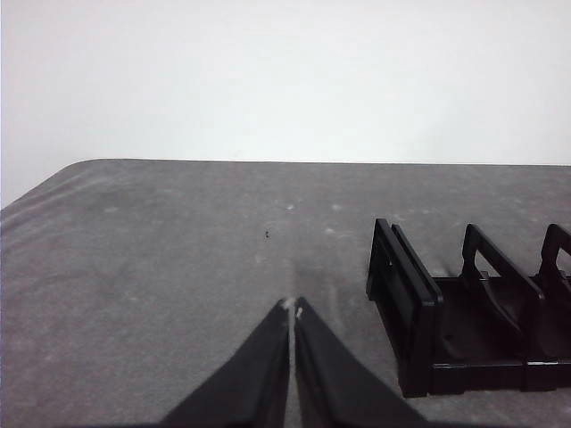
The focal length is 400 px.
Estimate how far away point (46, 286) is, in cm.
38.1
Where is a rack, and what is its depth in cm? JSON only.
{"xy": [464, 312], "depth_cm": 35.0}
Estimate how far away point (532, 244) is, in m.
0.475
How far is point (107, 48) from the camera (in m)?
0.667
